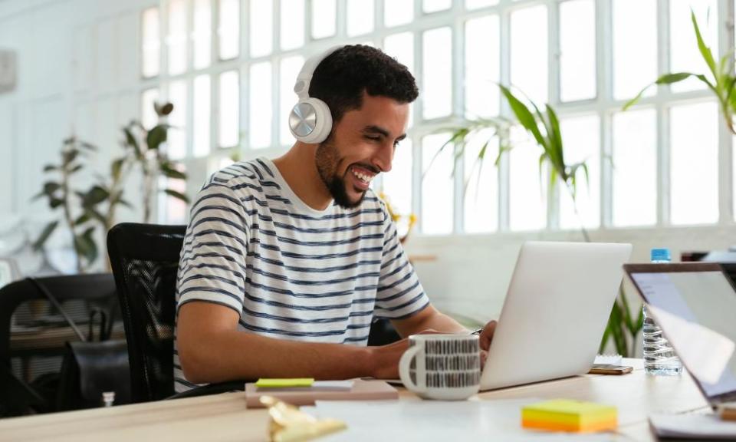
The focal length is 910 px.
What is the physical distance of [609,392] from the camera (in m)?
1.32

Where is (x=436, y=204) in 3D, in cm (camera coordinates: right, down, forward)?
(34, -8, 448)

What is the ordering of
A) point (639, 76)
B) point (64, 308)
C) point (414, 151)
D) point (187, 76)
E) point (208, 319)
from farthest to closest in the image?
point (187, 76)
point (414, 151)
point (639, 76)
point (64, 308)
point (208, 319)

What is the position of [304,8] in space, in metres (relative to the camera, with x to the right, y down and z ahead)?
(-0.36, -1.20, 5.11)

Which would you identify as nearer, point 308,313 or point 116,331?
point 308,313

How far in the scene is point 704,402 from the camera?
4.05 feet

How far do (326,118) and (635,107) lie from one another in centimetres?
219

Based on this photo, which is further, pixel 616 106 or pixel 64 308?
pixel 616 106

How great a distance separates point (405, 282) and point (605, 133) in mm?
2003

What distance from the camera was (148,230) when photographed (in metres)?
1.75

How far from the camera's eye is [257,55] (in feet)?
17.7

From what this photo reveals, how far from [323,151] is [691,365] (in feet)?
3.33

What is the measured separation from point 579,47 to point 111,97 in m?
3.66

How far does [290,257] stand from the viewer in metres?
1.86

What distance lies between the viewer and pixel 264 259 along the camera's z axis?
71.1 inches

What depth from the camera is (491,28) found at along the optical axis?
4.25 m

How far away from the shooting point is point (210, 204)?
1.71 m

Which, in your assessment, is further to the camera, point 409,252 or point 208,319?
point 409,252

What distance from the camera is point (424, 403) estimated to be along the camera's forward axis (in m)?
1.16

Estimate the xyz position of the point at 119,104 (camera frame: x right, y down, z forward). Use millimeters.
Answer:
(-1737, -811, 6320)

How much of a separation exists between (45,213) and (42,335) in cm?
445

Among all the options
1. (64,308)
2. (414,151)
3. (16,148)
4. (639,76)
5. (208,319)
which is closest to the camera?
(208,319)

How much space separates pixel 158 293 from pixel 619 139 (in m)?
2.57
